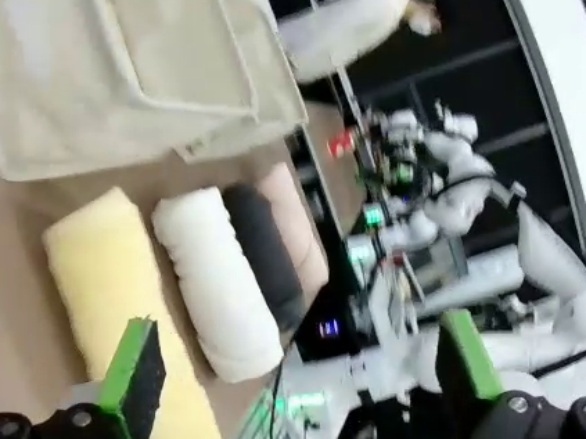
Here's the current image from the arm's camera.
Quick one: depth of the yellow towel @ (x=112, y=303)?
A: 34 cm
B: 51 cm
A: 34 cm
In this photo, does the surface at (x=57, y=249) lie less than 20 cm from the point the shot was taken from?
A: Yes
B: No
B: No
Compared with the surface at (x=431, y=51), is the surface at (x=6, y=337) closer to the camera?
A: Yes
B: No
A: Yes
